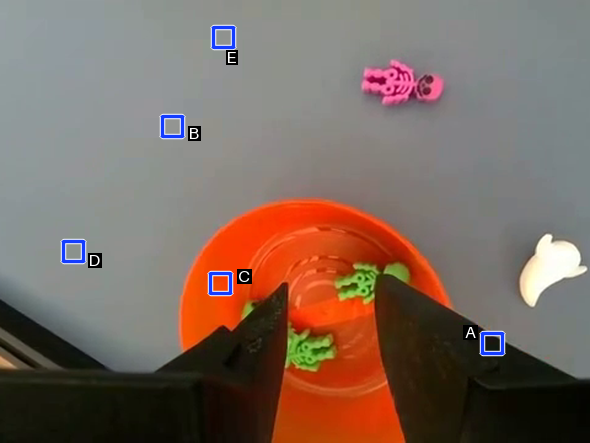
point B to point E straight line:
5 centimeters
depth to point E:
20 centimeters
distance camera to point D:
24 centimeters
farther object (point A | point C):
point C
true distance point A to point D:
25 centimeters
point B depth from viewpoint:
22 centimeters
